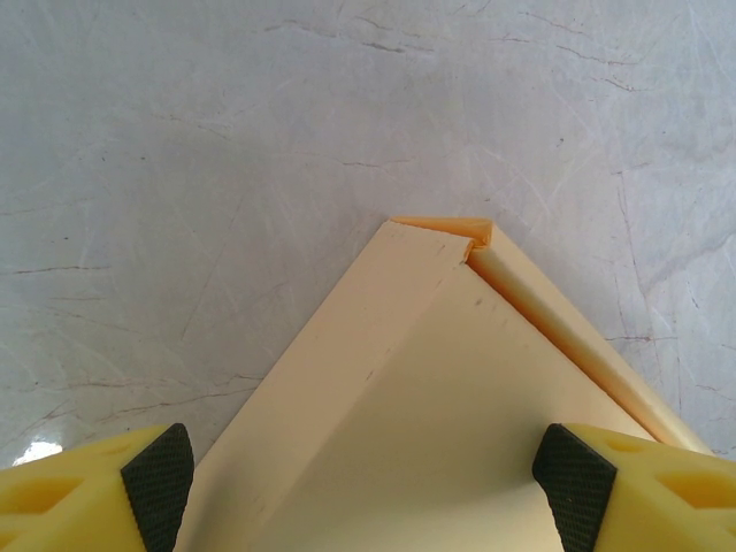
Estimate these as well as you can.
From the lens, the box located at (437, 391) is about 7.8 centimetres away.
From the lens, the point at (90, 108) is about 8.8 centimetres away.
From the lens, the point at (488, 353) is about 8.0 centimetres away.
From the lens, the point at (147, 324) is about 9.9 centimetres away.
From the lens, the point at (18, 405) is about 9.4 centimetres away.
